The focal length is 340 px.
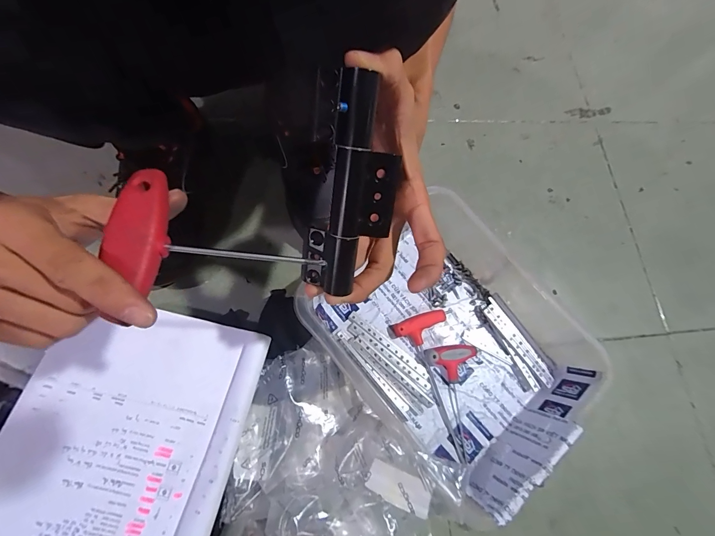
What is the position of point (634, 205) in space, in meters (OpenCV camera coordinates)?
(0.478, -0.108, 0.587)

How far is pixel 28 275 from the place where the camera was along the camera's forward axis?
6.96 inches

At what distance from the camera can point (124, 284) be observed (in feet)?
0.589

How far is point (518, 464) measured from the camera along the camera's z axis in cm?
39.0

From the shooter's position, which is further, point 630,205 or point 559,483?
point 630,205

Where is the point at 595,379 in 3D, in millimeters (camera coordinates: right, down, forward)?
(295, 138, 421)

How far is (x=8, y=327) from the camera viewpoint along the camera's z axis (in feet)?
0.624

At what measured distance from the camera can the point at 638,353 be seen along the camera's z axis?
0.494 meters

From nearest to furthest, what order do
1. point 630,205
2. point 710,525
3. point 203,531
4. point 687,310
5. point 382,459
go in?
point 203,531 < point 382,459 < point 710,525 < point 687,310 < point 630,205

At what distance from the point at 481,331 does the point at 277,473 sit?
1.058 feet

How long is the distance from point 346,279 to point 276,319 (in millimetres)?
257

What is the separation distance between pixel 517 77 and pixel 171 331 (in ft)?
2.401

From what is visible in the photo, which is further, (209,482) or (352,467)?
(352,467)

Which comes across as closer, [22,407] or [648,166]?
[22,407]

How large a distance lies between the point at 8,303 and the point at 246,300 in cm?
28.6

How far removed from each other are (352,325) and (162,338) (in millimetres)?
228

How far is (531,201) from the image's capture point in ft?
1.912

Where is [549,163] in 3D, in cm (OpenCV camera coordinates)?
(33.8, -18.5, 60.0)

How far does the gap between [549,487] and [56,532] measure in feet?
1.736

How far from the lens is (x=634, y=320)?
51.5 cm

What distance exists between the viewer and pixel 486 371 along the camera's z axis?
0.471 m

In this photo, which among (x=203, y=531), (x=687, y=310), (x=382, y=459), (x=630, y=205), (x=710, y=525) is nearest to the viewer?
(x=203, y=531)

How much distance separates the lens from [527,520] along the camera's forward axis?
0.424 metres
